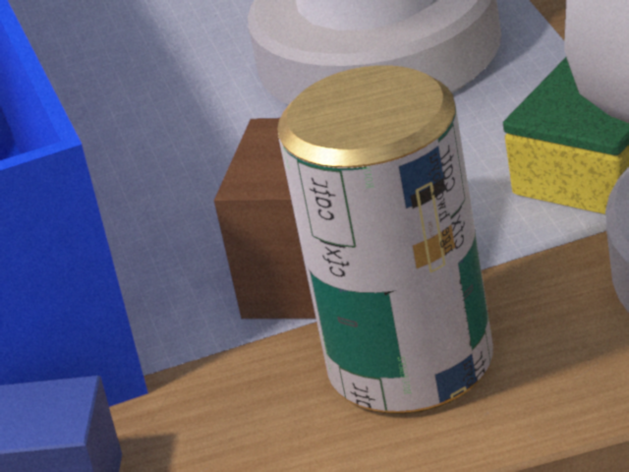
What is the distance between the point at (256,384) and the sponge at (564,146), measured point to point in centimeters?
approximately 16.8 centimetres
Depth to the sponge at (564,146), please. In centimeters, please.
approximately 94.5 centimetres
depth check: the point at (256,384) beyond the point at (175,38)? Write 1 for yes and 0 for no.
0
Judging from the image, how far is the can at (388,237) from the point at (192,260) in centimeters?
approximately 18.2 centimetres
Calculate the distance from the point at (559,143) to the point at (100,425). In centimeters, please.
approximately 23.5 centimetres
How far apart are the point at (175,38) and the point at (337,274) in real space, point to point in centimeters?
approximately 34.3 centimetres
